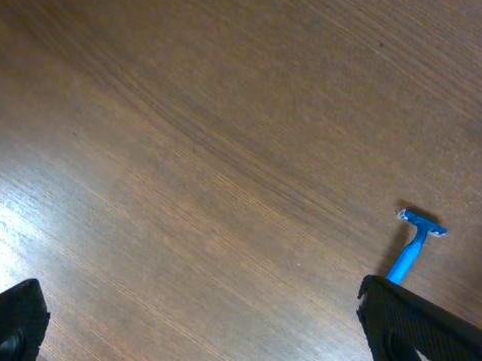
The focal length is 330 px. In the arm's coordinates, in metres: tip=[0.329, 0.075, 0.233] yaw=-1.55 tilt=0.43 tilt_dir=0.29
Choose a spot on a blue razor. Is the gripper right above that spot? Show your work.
Blue razor: at (427, 227)
Where the gripper would land: (234, 203)
Offset right in the image ≈ 0.183 m
Offset up in the image ≈ -0.017 m
Image right, in the arm's axes = (cos(yaw), sin(yaw)) = (cos(-1.55), sin(-1.55)) = (0.021, -1.000)
Image up, in the arm's axes = (-sin(yaw), cos(yaw)) = (1.000, 0.021)
Move = offset right · image right + offset up · image up = 0.183 · (0.021, -1.000) + (-0.017) · (1.000, 0.021) = (-0.013, -0.183) m
Target = tip + move = (0.329, 0.075) + (-0.013, -0.183) = (0.316, -0.108) m
Distance to move = √((-0.013)² + (-0.183)²) = 0.183 m
Lined up (within 0.02 m)? 0.183 ≥ 0.02, so no
